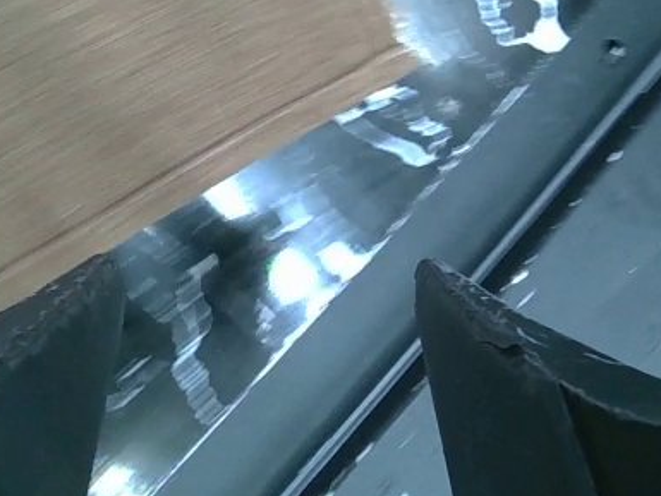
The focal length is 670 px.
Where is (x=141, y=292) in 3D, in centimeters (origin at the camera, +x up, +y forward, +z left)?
(-1.3, 19.4, 5.5)

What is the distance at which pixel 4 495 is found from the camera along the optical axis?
8.5cm

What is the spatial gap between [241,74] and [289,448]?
0.118m

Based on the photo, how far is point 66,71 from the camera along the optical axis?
0.179m

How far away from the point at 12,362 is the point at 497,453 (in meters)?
0.072

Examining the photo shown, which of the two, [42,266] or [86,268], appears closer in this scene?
[86,268]

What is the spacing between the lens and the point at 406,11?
212 millimetres

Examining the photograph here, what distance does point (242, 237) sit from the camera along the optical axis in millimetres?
202

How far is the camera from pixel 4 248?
179 millimetres

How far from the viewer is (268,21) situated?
197 mm

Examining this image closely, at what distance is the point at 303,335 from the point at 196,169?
0.062 metres

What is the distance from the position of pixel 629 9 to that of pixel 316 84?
0.131 metres

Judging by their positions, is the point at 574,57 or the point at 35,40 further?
the point at 574,57

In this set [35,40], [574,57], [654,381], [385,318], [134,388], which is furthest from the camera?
[574,57]

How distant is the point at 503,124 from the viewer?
0.758 ft

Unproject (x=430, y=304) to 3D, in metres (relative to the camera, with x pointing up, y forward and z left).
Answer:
(-0.012, 0.148, -0.021)

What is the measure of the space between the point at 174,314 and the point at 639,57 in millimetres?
199

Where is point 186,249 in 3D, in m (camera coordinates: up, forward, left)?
(0.000, 0.197, 0.043)

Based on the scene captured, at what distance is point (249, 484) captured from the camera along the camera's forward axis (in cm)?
21.4

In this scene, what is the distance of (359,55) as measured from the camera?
0.683ft

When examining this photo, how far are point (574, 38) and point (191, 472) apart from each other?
19.7 centimetres

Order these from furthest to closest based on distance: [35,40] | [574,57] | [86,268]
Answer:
[574,57] → [35,40] → [86,268]

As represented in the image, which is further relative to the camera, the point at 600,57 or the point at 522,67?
the point at 600,57
